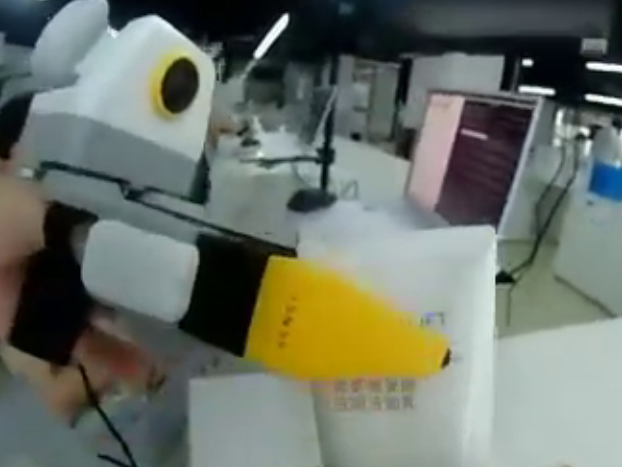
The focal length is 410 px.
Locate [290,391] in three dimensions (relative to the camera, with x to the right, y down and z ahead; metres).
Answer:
(-0.030, 0.191, 0.477)

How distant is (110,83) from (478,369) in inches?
5.75

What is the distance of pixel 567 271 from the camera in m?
2.54

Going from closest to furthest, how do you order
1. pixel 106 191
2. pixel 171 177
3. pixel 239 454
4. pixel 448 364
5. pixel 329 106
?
pixel 448 364 < pixel 106 191 < pixel 171 177 < pixel 239 454 < pixel 329 106

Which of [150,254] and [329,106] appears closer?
[150,254]

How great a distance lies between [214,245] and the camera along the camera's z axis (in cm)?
10.0

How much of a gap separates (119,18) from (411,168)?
4.54 meters

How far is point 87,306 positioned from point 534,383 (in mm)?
555

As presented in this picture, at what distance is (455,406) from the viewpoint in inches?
3.46

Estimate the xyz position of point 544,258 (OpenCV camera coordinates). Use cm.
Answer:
(195.2, 16.8, 303.2)

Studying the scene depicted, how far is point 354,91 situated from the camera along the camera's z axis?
16.299 ft

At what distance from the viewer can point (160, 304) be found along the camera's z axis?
0.316ft

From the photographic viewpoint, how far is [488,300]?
0.09m

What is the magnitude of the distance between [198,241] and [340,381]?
1.95 inches

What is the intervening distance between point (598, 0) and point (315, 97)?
134.5cm

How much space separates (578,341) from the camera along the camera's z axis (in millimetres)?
583

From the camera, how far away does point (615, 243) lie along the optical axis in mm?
2086

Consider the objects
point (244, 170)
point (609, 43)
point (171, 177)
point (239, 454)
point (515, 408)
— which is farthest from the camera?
point (244, 170)

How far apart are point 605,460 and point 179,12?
15.307 ft

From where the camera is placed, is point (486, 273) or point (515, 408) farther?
point (515, 408)

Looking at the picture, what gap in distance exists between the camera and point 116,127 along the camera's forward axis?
0.13 m

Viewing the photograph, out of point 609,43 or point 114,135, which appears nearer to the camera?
point 114,135

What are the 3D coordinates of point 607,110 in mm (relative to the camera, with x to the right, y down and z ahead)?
(3839, -1881, 4293)
